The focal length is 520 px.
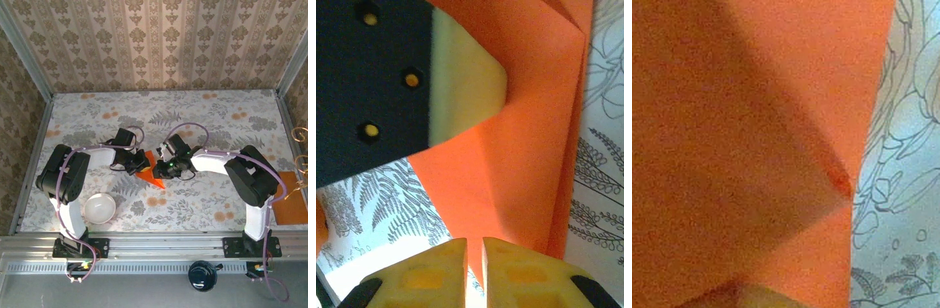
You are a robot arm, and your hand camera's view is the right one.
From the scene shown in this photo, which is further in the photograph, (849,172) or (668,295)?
(849,172)

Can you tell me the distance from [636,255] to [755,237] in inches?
0.91

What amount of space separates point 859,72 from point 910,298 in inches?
3.66

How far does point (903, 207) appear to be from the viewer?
0.129 meters

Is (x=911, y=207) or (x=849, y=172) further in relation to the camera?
(x=911, y=207)

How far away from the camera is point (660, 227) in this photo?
7.6cm

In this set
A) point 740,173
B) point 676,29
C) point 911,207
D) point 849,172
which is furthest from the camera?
point 911,207

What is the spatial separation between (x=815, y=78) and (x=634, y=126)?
0.032m

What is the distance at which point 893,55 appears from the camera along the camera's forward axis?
9.7cm

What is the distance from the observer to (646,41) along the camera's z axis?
2.35 inches

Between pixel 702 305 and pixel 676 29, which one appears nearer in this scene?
pixel 676 29

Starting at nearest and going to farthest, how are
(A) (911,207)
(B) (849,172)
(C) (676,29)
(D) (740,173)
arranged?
(C) (676,29), (D) (740,173), (B) (849,172), (A) (911,207)

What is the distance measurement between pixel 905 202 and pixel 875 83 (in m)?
0.042

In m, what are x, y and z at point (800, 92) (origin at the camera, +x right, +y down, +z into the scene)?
(0.002, -0.010, 0.083)

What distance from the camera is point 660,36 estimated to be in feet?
0.199

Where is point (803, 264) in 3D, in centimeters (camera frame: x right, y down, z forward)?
(0.3, 2.2, 10.5)

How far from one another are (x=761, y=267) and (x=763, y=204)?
0.046 ft

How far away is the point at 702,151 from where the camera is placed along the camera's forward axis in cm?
7.5

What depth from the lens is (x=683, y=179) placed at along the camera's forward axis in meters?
0.075

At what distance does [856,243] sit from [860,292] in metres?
0.020

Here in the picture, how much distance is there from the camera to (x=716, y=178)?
0.259ft

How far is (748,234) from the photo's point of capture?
0.089m

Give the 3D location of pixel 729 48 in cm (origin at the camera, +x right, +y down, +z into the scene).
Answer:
(-0.8, -1.4, 6.9)
